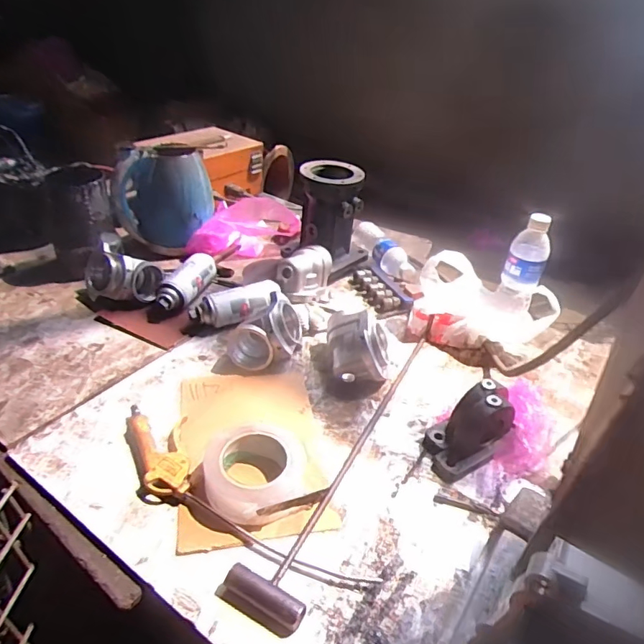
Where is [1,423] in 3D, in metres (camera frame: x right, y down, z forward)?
(-0.423, 0.134, 0.650)

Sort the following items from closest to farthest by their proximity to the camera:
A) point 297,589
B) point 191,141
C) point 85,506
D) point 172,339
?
point 297,589 → point 85,506 → point 172,339 → point 191,141

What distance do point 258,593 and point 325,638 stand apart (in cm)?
7.8

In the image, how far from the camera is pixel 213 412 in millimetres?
693

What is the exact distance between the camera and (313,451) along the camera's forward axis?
0.66 metres

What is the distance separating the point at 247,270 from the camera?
3.394 ft

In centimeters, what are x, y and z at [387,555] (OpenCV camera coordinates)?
(7.3, 26.3, 55.3)

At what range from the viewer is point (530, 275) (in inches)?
33.19

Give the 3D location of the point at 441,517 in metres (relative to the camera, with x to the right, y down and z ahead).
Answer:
(0.145, 0.238, 0.598)

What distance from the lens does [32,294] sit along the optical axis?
0.90 metres

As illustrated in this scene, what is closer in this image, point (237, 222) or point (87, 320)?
point (87, 320)

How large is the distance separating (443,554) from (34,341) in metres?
0.68

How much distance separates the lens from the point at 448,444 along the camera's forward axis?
663mm

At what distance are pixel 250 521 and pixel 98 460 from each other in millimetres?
211

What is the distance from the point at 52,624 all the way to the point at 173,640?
0.646 feet

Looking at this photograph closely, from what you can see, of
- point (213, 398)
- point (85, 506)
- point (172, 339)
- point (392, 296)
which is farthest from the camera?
point (392, 296)

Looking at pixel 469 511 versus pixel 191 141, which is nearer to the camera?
pixel 469 511

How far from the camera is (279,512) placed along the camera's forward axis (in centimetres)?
57.4

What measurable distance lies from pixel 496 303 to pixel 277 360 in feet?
1.35

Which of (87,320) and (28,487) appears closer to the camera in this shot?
(28,487)

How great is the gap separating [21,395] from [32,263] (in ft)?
1.35

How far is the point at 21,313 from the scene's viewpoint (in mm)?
844

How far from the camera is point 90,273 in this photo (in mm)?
906
